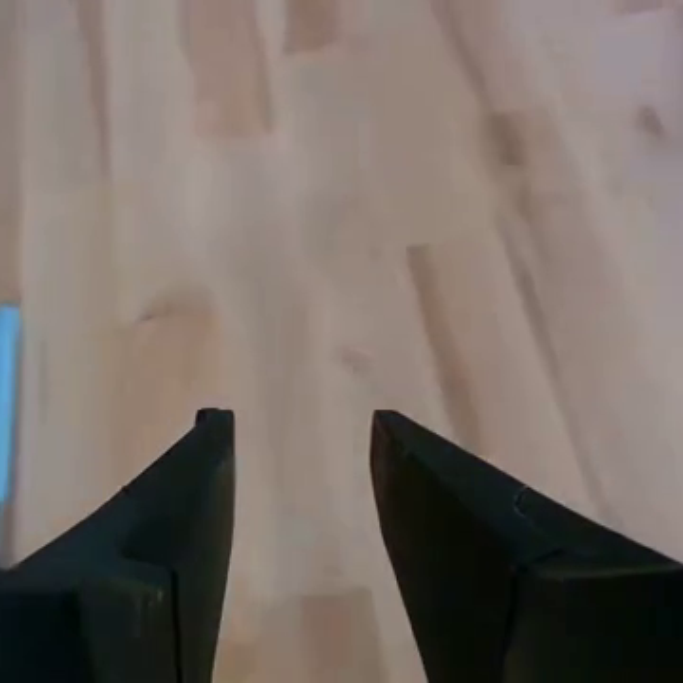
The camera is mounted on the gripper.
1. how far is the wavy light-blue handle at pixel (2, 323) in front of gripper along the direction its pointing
165 mm
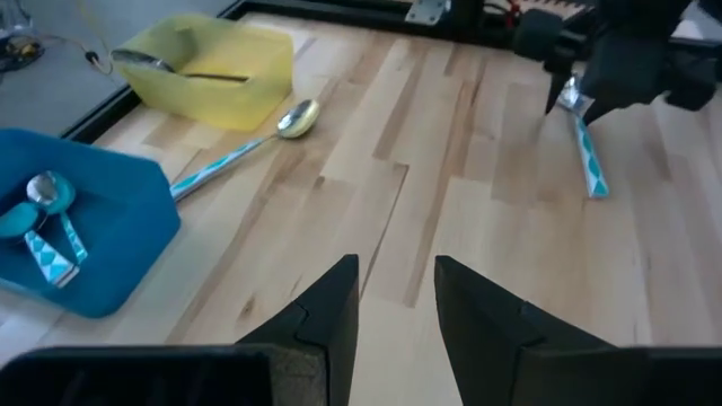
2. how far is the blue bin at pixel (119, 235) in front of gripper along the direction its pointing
150 mm
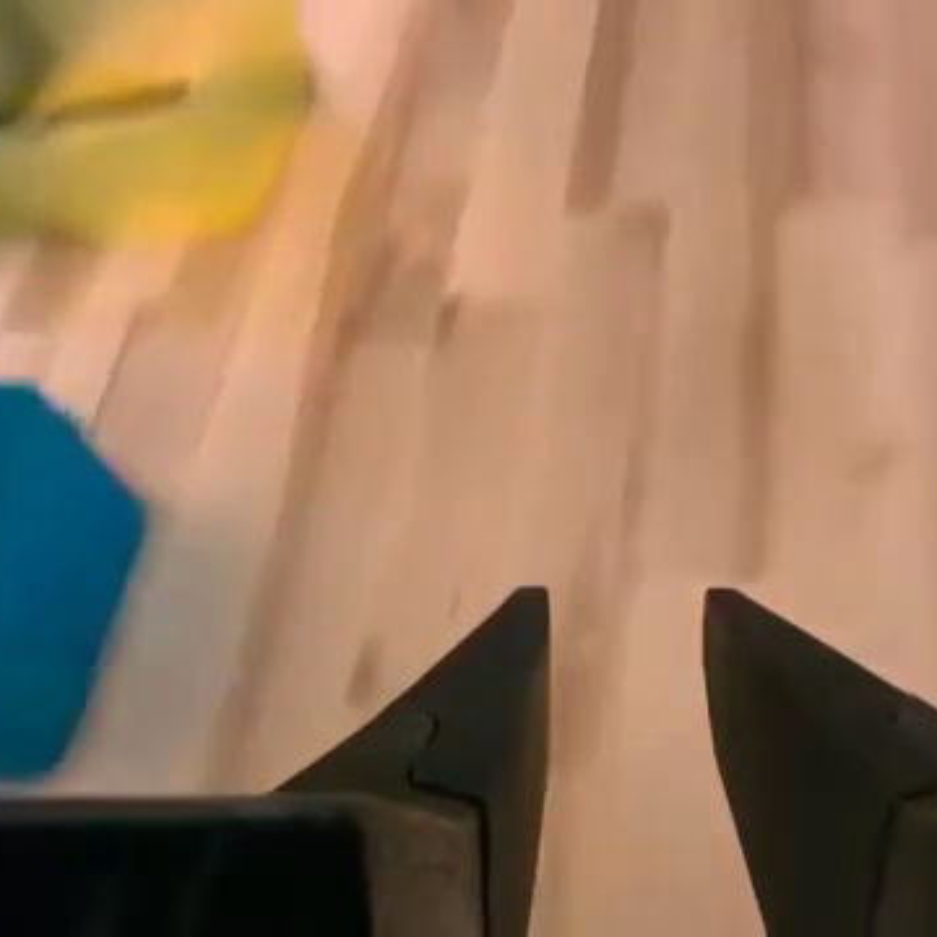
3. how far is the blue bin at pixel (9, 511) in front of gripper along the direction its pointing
136 mm
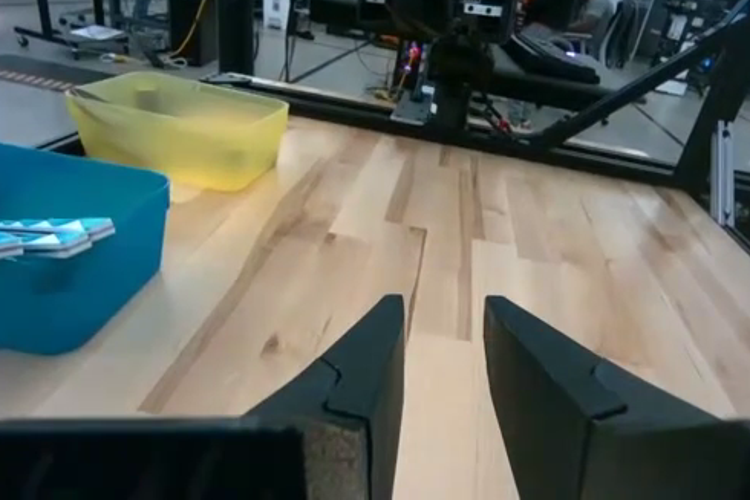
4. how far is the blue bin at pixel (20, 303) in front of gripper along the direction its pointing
127 mm
